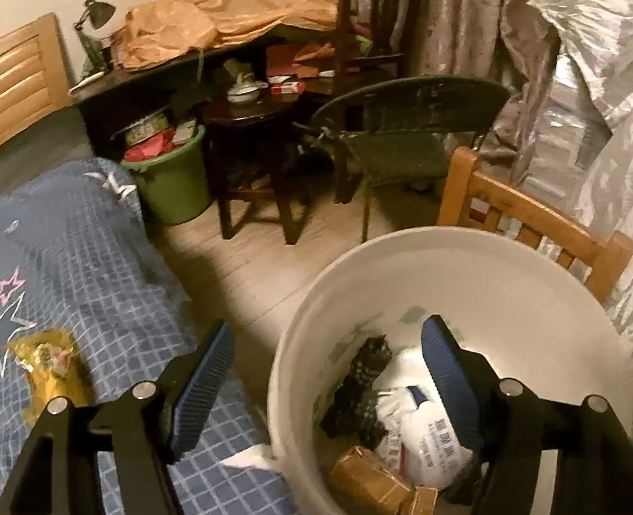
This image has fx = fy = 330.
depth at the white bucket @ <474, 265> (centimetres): 26.3
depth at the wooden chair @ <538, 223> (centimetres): 31.2
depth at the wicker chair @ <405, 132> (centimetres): 65.7
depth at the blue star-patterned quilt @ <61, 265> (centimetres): 29.2
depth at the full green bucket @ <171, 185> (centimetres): 105.7
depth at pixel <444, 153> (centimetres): 87.3
